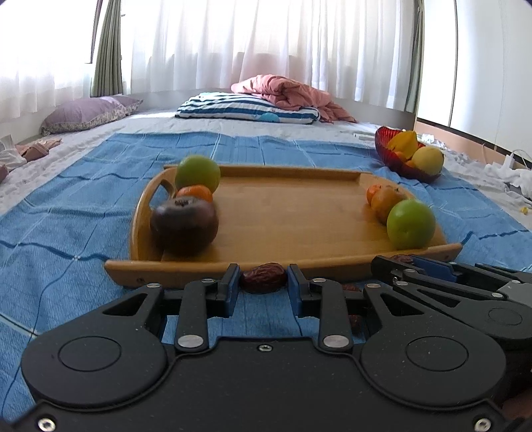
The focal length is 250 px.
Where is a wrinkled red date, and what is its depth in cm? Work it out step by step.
Position in the image: (266, 278)
Edges: (258, 266), (267, 293)
Apparent size = √((267 - 258)² + (293 - 266)²) = 28 px
True size ≈ 1.7 cm
Depth = focal length × true size / apparent size = 250 × 1.7 / 28 = 15.2 cm
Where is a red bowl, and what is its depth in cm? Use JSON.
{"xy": [385, 134], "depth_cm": 64.1}
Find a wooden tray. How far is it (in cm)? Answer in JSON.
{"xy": [311, 218], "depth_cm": 30.9}
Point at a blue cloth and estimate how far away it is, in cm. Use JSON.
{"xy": [58, 237], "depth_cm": 22.3}
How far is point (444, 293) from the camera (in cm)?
9.6
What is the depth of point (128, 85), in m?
1.422
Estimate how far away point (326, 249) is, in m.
0.256
